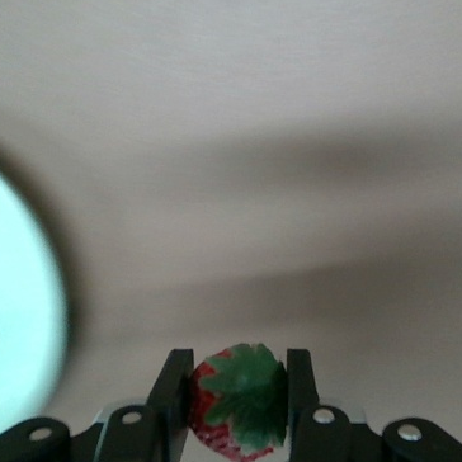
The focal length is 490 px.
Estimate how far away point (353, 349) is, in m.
0.266
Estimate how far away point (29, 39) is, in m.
0.242
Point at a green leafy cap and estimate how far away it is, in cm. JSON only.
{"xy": [236, 402], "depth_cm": 13.8}
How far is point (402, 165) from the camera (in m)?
0.244
